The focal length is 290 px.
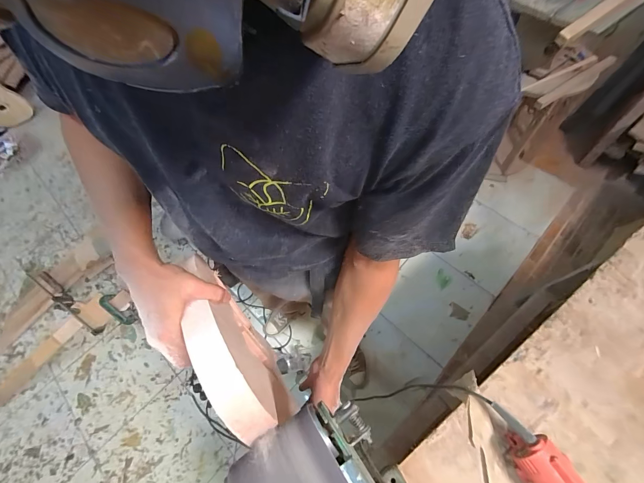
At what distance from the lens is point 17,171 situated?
1.890m

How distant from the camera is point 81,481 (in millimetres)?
1106

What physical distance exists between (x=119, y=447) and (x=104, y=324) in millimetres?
490

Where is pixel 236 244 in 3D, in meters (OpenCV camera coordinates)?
(-0.105, 0.003, 0.361)

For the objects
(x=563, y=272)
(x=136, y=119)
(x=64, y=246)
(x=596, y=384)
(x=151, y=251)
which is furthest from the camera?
(x=64, y=246)

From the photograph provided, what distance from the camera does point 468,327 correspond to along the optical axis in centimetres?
125.3

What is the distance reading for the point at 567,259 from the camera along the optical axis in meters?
1.271

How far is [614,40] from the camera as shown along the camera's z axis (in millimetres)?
1071

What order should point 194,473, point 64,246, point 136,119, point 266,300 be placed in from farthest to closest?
1. point 64,246
2. point 194,473
3. point 266,300
4. point 136,119

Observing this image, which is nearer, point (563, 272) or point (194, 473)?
point (194, 473)

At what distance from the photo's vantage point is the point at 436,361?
3.926ft

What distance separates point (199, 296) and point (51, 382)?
1471mm

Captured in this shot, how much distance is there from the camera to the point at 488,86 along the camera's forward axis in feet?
0.558

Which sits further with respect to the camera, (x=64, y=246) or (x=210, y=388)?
(x=64, y=246)

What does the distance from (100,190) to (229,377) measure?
0.274 m

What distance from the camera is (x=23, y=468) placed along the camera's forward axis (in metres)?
1.138

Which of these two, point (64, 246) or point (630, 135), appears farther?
point (64, 246)

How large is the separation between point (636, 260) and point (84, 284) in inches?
80.10

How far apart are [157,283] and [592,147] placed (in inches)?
72.82

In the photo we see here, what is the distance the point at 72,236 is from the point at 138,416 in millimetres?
1063

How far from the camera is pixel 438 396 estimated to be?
968 mm

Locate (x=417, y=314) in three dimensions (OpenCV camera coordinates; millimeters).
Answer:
(424, 325, 1311)

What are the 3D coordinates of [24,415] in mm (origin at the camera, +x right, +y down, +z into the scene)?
(-1234, 721, 1219)
